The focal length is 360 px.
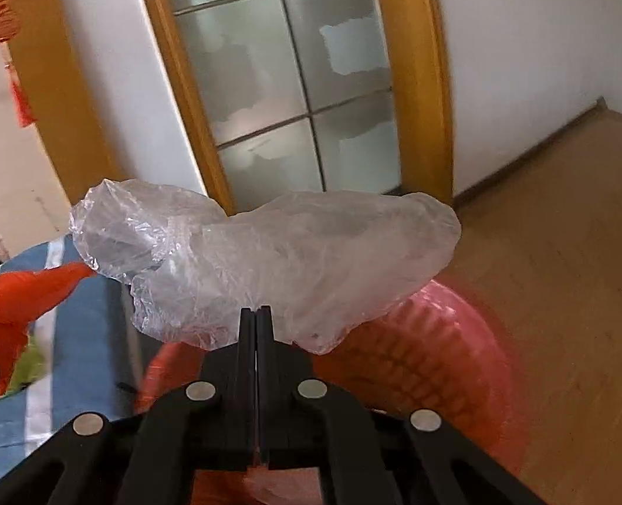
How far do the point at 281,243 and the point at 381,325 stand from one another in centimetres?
25.7

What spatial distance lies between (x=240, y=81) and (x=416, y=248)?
119.8cm

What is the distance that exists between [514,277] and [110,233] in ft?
4.71

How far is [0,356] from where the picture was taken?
0.411 ft

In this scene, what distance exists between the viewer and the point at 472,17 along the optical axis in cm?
119.8

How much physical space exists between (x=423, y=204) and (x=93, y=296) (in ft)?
1.12

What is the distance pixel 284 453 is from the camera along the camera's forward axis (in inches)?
2.58

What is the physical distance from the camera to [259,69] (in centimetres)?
116.7

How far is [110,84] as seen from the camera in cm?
71.0

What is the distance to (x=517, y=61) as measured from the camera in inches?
57.59

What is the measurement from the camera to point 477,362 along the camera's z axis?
252 mm

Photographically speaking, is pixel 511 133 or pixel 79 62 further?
pixel 511 133

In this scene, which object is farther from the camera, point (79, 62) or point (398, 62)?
point (398, 62)

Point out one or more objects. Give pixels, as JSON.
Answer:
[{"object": "floor", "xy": [609, 304]}]

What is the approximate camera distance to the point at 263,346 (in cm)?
9.5

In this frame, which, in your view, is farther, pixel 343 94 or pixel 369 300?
pixel 343 94

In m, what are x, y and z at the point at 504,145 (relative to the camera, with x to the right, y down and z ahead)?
(1.055, -0.540, 1.674)

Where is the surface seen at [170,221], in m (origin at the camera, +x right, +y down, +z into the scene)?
(-0.056, -0.012, 0.137)
